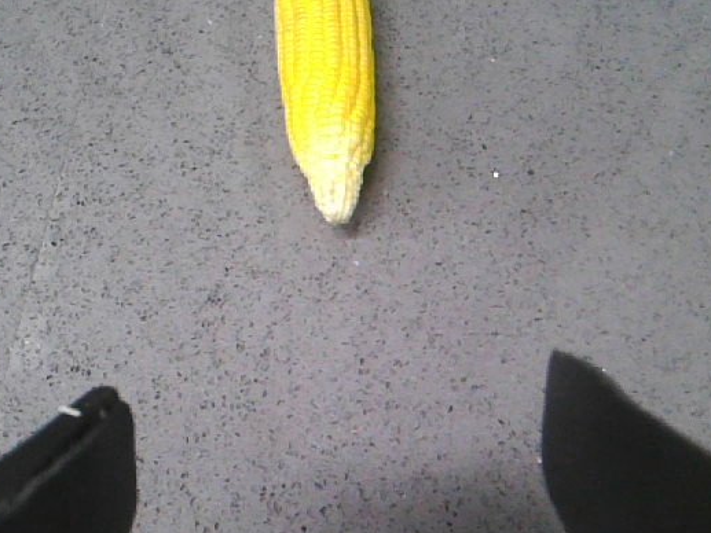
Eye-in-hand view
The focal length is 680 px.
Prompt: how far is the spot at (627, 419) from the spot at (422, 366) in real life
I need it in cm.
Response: approximately 19.5 cm

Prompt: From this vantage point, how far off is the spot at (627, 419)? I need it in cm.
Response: approximately 9.6 cm

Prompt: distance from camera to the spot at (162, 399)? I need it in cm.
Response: approximately 28.0 cm

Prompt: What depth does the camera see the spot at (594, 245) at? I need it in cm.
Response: approximately 32.3 cm

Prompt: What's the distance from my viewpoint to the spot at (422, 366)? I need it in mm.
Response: approximately 290 mm

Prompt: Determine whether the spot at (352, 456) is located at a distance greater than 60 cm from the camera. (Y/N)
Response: N

